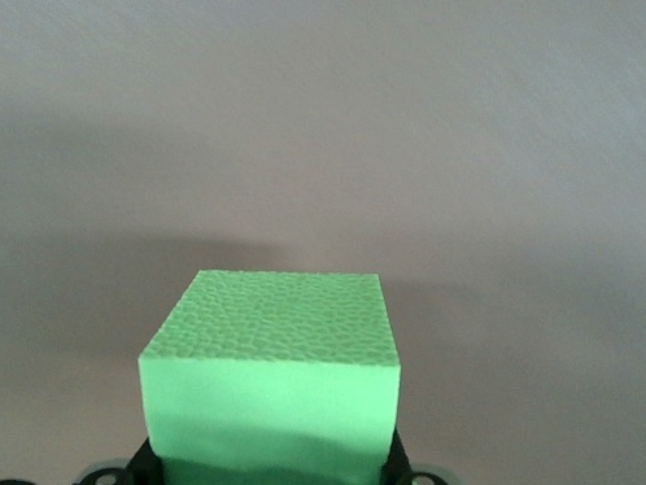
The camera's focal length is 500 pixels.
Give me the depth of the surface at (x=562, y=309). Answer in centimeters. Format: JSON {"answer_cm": 25.5}
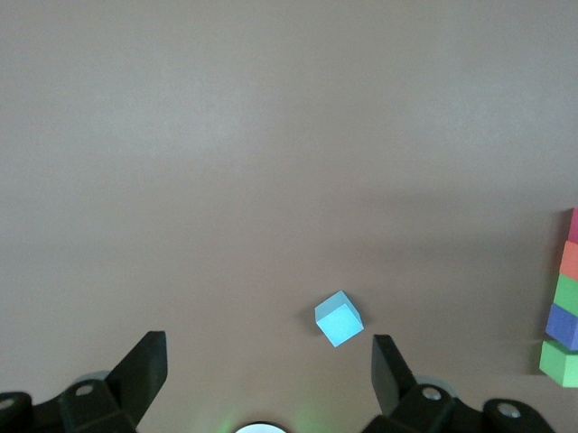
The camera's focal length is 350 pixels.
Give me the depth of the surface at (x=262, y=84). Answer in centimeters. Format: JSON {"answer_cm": 58.2}
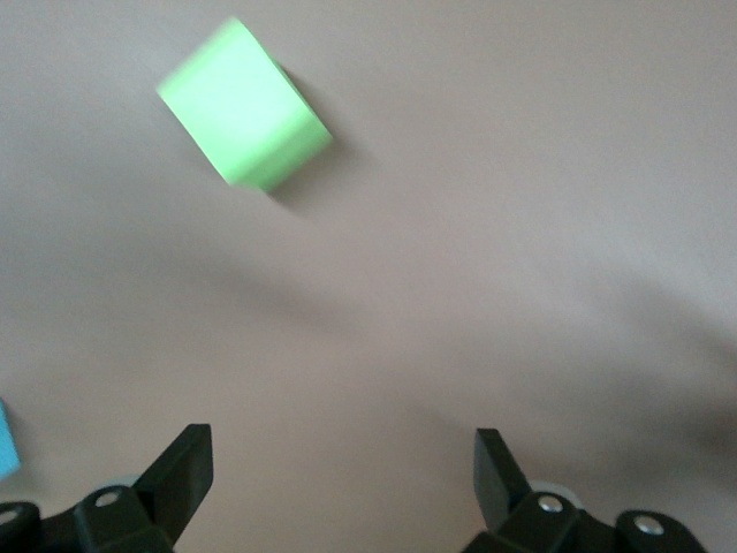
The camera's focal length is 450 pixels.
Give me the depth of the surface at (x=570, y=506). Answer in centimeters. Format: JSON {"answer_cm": 10.4}
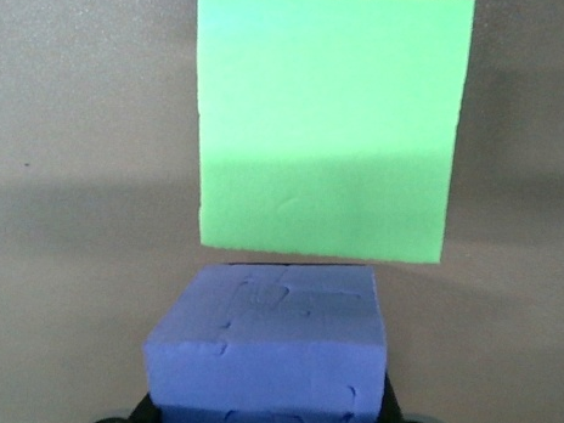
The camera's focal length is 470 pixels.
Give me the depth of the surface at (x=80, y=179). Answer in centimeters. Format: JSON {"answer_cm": 18.3}
